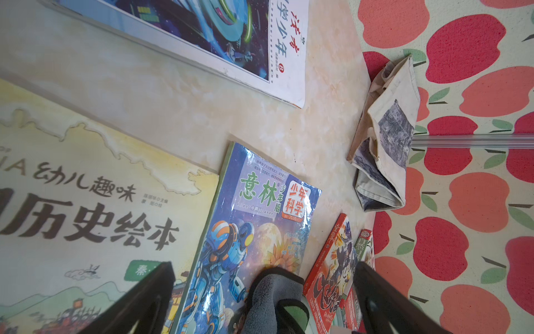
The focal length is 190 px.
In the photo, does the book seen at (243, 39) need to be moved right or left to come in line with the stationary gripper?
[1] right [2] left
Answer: [1] right
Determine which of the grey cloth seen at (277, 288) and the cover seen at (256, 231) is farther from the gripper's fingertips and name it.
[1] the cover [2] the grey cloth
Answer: [2] the grey cloth
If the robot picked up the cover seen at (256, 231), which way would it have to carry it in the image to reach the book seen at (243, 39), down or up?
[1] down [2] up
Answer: [2] up
